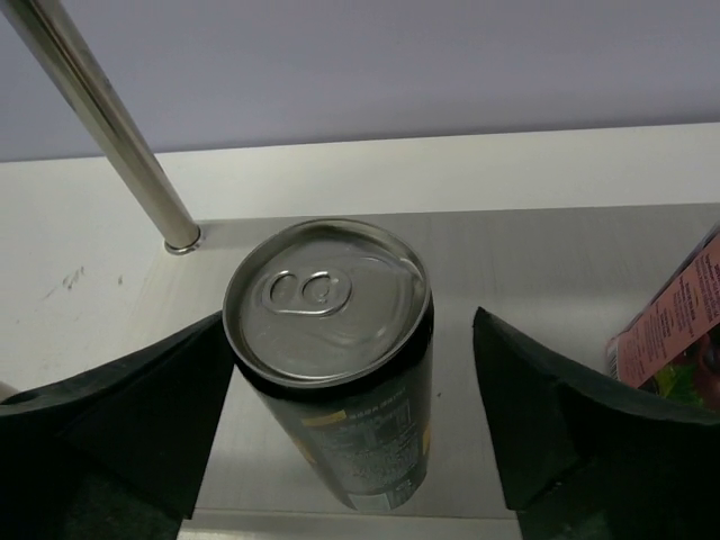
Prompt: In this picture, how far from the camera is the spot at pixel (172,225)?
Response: 30.6 centimeters.

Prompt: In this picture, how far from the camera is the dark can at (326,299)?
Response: 11.5 centimeters.

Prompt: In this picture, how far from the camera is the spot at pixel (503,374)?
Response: 11.6 centimeters.

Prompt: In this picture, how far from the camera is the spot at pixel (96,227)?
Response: 43.9 centimeters.

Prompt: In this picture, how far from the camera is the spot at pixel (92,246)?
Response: 42.3 centimeters.

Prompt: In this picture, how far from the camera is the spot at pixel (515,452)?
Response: 10.6 centimeters.

